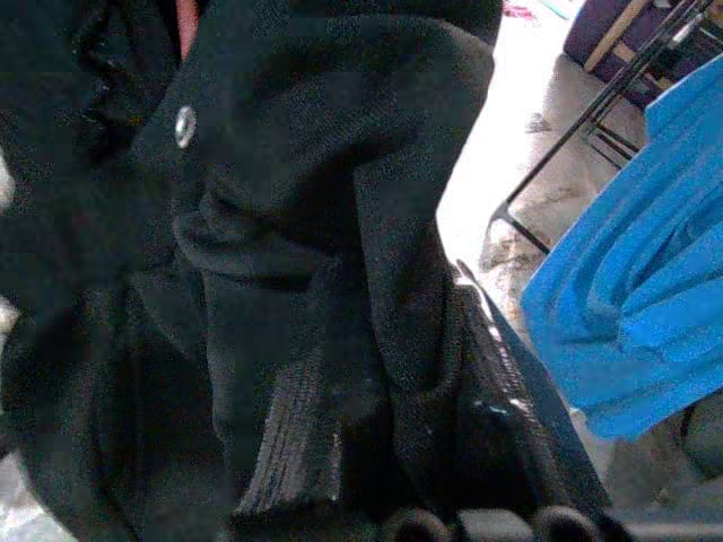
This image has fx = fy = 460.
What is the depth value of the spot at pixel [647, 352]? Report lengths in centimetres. 73.0
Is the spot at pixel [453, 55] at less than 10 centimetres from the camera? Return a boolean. true
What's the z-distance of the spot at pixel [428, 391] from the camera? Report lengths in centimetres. 6.1
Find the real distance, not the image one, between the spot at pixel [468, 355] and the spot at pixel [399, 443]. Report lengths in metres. 0.015
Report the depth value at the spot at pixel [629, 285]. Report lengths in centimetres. 75.9
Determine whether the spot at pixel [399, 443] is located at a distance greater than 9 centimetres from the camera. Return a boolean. false
